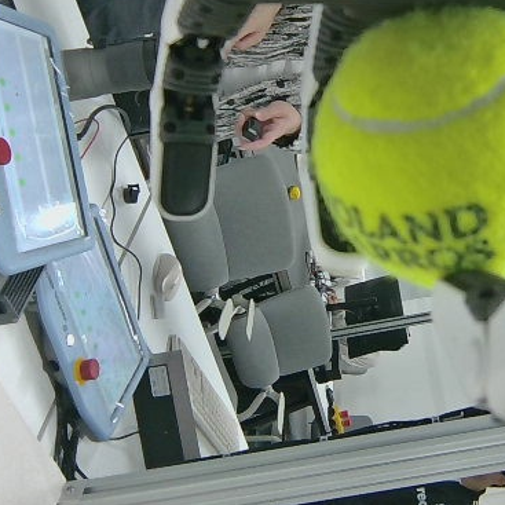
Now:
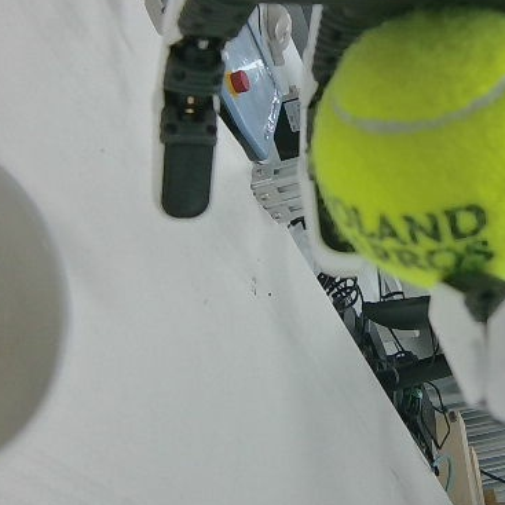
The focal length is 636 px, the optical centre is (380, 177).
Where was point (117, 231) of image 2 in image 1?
out of view
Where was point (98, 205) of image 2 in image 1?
out of view
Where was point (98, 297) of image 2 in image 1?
out of view
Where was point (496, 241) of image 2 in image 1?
moved
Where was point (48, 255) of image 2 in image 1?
out of view
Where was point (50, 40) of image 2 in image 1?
out of view
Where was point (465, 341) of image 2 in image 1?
on the gripper
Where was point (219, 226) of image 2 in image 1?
out of view
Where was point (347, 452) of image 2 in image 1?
out of view
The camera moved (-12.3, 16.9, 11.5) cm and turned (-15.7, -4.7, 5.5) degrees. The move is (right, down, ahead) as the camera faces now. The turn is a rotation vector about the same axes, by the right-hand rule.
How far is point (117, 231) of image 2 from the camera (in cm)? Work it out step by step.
Same point in image 1: out of view, so can't triangulate
Depth: about 41.4 cm
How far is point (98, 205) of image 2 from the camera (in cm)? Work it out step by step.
Same point in image 1: out of view, so can't triangulate
Depth: about 40.1 cm
